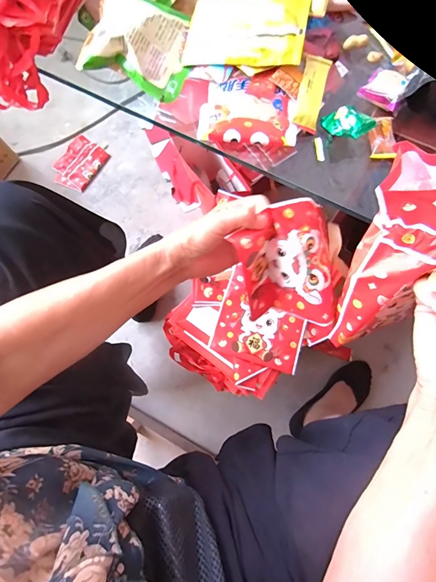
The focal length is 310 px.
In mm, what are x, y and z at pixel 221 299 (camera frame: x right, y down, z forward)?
(6, 15, 559)

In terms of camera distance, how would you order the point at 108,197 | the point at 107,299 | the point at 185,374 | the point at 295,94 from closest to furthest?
1. the point at 107,299
2. the point at 295,94
3. the point at 185,374
4. the point at 108,197

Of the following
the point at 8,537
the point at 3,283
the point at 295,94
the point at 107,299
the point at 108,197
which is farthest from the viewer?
the point at 108,197

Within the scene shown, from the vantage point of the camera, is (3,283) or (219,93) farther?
(219,93)

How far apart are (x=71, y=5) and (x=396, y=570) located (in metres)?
0.733

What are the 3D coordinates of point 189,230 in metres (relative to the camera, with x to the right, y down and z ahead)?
(-0.031, -0.066, 0.339)

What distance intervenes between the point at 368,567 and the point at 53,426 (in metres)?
0.340

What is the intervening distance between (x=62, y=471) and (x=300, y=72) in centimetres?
51.9

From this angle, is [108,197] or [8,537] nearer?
[8,537]

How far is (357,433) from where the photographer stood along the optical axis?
352mm

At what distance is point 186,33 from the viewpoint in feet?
1.397

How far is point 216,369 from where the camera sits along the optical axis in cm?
55.7

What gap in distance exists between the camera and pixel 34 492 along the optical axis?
9.61 inches

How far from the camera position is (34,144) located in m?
1.003

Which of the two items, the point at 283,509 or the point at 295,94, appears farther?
the point at 295,94

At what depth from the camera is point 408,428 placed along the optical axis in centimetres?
25.8

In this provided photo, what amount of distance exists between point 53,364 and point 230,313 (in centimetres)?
30.5

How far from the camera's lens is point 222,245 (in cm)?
34.9

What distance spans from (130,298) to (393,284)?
25.5 cm

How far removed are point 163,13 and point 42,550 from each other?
23.01 inches

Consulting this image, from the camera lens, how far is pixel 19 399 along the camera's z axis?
29.6 cm

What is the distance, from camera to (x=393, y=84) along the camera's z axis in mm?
382

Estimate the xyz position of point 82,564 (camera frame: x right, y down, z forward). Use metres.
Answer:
(-0.087, 0.176, 0.202)
